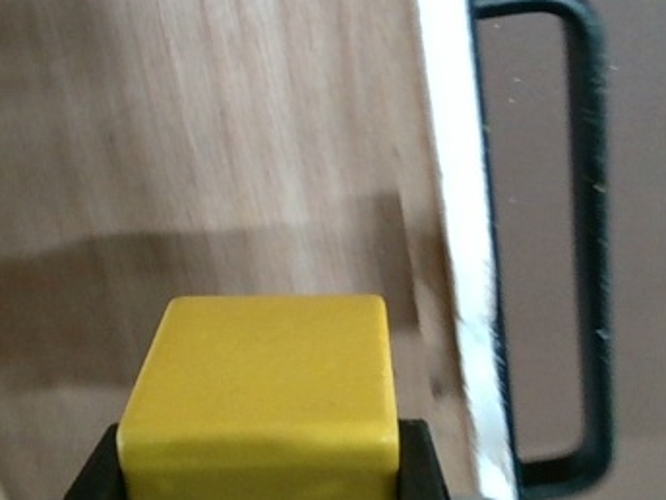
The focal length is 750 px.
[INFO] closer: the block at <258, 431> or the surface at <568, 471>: the block at <258, 431>
